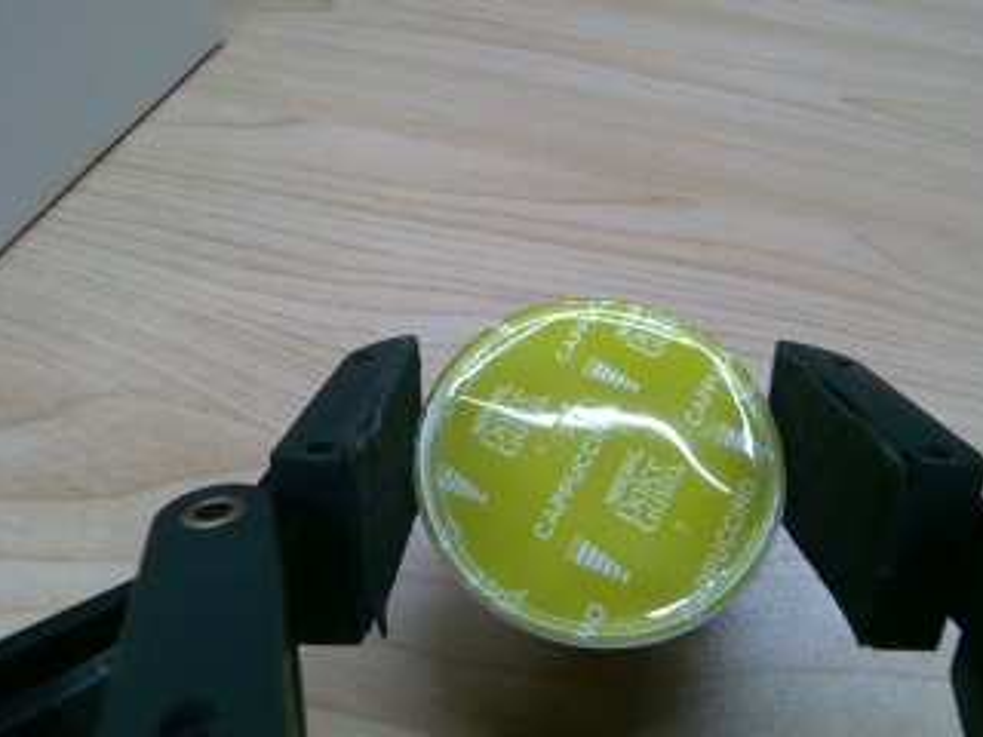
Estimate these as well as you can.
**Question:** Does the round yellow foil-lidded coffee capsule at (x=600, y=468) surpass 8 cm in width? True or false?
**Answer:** false

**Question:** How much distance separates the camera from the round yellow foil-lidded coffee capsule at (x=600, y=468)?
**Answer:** 3.5 in

